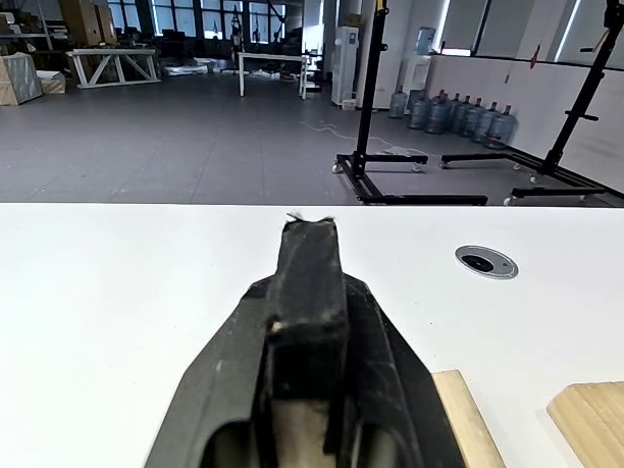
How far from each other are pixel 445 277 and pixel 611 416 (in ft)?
0.495

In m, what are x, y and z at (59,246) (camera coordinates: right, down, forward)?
(-0.243, 0.012, 0.301)

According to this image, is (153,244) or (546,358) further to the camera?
(153,244)

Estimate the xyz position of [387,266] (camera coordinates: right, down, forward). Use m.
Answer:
(0.074, 0.032, 0.300)

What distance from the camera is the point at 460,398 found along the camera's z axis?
0.546ft

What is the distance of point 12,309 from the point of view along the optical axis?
0.229 metres

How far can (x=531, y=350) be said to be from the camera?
219 millimetres

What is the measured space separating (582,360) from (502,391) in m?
0.078

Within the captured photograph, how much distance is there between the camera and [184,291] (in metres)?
0.254

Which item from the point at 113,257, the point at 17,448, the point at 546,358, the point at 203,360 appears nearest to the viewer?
the point at 203,360

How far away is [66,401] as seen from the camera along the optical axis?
0.171 m

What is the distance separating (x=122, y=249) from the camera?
0.990 ft

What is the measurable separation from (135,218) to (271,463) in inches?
14.00

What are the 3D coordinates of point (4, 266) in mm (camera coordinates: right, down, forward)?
(-270, 29, 271)

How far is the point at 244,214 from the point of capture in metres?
0.375

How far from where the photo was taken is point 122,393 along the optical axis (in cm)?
17.7

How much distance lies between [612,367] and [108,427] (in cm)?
32.5

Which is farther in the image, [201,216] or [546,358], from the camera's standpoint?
[201,216]

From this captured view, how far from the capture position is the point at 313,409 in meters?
0.059

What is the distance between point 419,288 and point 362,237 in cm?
9.2

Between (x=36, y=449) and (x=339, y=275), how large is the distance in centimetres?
19.5

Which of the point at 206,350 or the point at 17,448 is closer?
the point at 206,350

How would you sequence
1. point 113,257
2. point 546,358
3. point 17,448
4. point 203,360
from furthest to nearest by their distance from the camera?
point 113,257 → point 546,358 → point 17,448 → point 203,360
